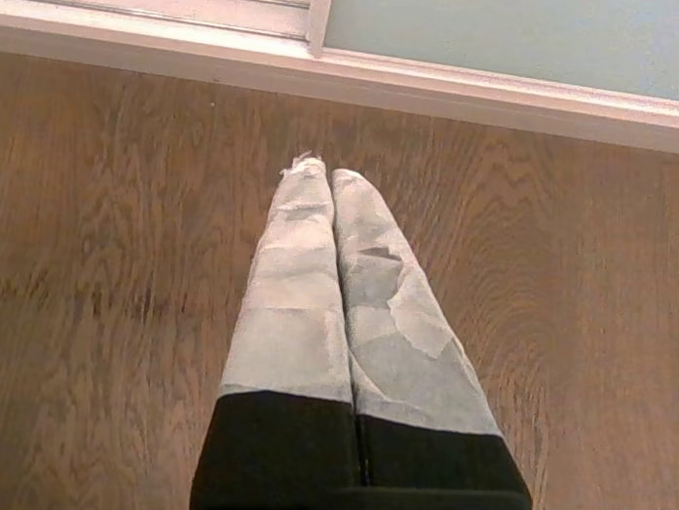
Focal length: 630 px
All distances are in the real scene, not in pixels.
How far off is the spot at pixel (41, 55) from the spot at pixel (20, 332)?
13.0 inches.
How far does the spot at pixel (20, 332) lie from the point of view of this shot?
25.0 inches.
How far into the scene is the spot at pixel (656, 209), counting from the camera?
30.7 inches.
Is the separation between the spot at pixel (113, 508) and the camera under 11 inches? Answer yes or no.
No.
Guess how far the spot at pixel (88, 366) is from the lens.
25.1 inches.
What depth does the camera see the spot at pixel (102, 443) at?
24.6 inches.
